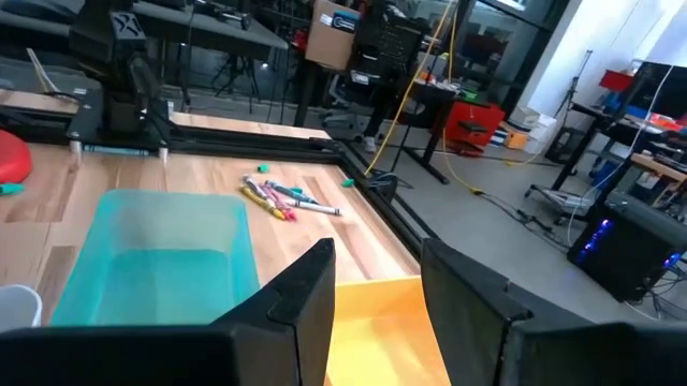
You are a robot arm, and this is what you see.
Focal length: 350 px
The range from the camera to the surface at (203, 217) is 0.37 metres.
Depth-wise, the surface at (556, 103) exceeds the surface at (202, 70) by 1.51 metres.
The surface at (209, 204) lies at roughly 0.36 metres from the camera.
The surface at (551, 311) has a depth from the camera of 0.06 metres.
